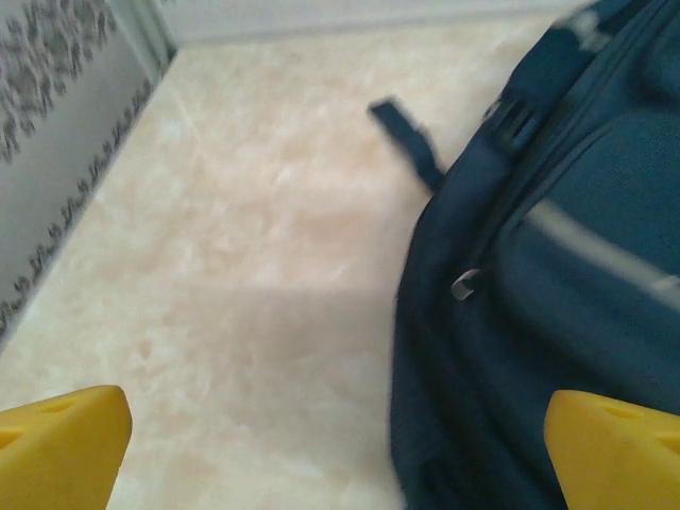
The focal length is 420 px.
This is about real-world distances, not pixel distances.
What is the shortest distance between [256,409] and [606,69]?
28.5 centimetres

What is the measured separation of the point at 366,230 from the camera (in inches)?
11.63

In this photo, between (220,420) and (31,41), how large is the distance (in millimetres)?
384

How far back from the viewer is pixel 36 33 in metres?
0.381

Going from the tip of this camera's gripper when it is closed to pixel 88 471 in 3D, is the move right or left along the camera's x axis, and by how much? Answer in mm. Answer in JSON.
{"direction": "left", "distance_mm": 49}

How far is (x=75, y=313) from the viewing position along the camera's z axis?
296mm

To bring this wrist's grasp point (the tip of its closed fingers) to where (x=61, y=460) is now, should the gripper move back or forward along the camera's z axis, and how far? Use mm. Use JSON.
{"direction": "back", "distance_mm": 21}

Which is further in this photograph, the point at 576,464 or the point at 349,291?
the point at 349,291

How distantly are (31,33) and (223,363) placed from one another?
36.1 cm

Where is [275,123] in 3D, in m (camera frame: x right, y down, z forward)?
(-0.052, -0.123, 0.381)

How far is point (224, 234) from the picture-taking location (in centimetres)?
31.5

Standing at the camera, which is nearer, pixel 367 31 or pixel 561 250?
pixel 561 250

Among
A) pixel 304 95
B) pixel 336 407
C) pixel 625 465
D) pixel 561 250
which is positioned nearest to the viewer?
pixel 625 465

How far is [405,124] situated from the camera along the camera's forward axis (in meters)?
0.343

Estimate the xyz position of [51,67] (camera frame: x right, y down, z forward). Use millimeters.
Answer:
(-270, -183, 397)

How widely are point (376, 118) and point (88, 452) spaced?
33.2 cm

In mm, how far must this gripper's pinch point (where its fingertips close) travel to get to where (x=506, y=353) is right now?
114

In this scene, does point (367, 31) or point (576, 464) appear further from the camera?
point (367, 31)

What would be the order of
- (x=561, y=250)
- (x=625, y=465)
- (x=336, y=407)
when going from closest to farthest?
(x=625, y=465), (x=561, y=250), (x=336, y=407)

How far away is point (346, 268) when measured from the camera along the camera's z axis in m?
0.280

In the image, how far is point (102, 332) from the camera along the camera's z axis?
28.3 centimetres

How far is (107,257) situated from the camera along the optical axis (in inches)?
12.66

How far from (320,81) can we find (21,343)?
0.334m

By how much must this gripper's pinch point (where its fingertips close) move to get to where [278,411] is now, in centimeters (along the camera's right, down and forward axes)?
(-3.1, 5.2, 14.0)

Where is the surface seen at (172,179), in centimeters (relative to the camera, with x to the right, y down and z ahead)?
(-13.9, -6.9, 36.2)

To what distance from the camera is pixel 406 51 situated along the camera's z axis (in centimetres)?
41.4

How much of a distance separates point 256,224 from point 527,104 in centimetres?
20.0
